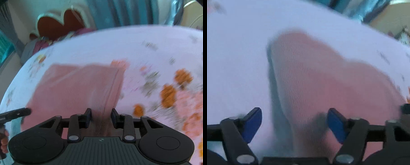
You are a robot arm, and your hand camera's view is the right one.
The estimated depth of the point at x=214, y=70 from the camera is 18.5cm.
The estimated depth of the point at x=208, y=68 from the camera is 18.3cm.
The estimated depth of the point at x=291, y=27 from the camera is 33.6cm.
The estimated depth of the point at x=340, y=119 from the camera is 11.8cm.
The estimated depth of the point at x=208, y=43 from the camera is 20.6cm.
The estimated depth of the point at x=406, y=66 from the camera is 53.0cm.
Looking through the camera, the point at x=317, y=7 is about 48.6cm away.
